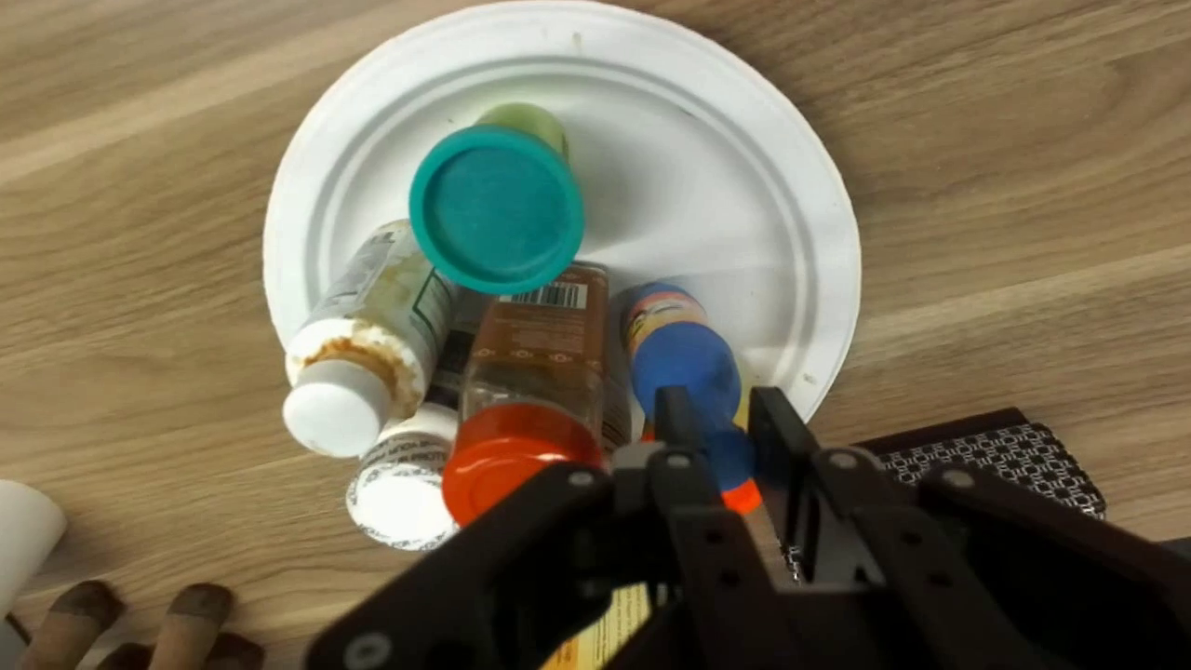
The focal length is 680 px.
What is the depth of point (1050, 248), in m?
0.26
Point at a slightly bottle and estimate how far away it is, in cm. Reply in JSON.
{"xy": [361, 352], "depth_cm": 19.6}
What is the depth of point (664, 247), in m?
0.26
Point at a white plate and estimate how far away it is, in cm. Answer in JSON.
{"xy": [721, 217], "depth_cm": 25.3}
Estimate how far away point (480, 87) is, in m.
0.22
